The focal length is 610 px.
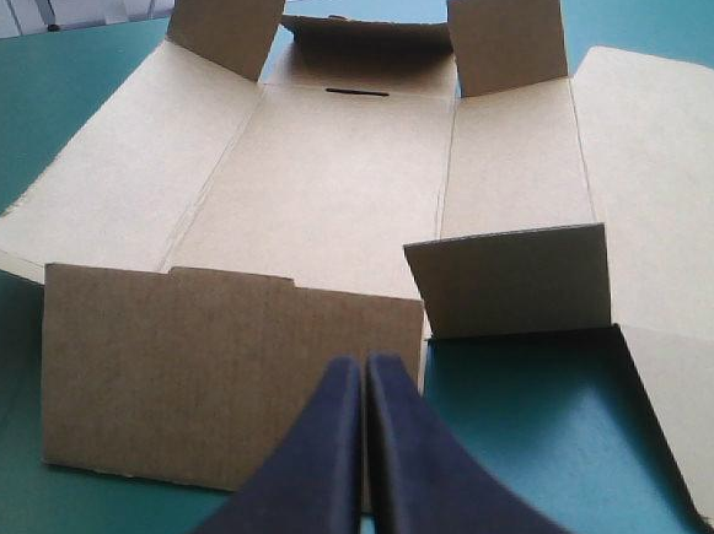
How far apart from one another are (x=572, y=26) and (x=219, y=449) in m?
0.58

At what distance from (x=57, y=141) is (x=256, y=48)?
0.19m

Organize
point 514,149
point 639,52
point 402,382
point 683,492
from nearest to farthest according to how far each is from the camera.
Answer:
point 402,382 < point 683,492 < point 514,149 < point 639,52

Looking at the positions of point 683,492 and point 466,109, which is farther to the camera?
point 466,109

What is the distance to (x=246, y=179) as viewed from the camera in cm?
43.6

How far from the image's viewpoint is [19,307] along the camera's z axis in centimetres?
37.4

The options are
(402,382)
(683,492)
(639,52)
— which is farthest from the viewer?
(639,52)

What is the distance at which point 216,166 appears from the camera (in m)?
0.44

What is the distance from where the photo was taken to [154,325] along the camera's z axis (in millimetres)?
272

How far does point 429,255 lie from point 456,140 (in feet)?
0.64

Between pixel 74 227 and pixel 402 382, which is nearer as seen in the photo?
pixel 402 382

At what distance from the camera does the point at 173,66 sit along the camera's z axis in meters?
0.47

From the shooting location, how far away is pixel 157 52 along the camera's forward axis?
46.4 cm

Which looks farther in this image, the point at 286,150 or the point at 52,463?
the point at 286,150

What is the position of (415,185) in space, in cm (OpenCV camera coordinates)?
(4.3, -5.9, 43.7)

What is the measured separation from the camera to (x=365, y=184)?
437 millimetres

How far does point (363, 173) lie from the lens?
44.6 centimetres

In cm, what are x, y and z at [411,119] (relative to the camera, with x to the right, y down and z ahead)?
(4.4, -12.1, 49.2)

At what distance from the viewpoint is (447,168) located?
44.0 centimetres

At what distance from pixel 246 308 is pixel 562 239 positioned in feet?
0.48

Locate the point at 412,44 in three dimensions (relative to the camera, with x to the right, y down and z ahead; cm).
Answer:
(4.9, -19.7, 53.0)

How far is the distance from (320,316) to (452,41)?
0.29m

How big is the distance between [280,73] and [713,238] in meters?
0.37
